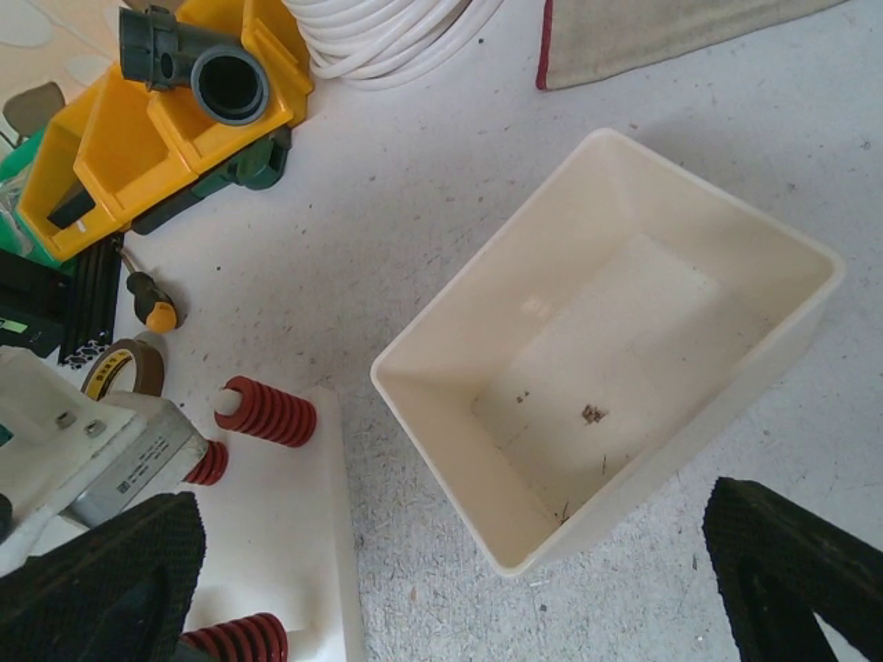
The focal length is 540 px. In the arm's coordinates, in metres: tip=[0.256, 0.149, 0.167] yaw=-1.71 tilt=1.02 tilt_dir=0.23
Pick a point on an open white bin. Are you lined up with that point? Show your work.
Open white bin: at (483, 295)
Spot straight below the gripper: (644, 555)
Offset right in the image ≈ -0.041 m
Offset up in the image ≈ 0.107 m
Image right, in the arm's axes = (cos(yaw), sin(yaw)) = (cos(-1.71), sin(-1.71)) = (-0.139, -0.990)
Image up, in the arm's axes = (-sin(yaw), cos(yaw)) = (0.990, -0.139)
Move = offset right * image right + offset up * image up = -0.041 * (-0.139, -0.990) + 0.107 * (0.990, -0.139) = (0.112, 0.026) m
New position = tip + move = (0.256, 0.149) + (0.112, 0.026) = (0.368, 0.175) m
Length of the move = sqrt(0.112^2 + 0.026^2) = 0.115 m
Lined up (within 0.02 m)? 0.115 >= 0.02, so no
